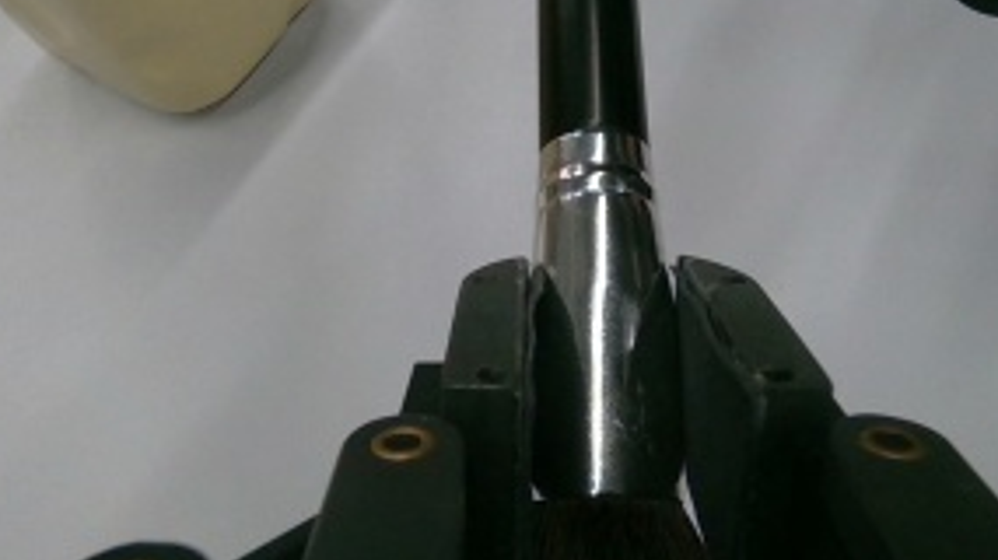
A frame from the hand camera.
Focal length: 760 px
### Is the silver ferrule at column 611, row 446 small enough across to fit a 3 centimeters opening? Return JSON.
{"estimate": true}

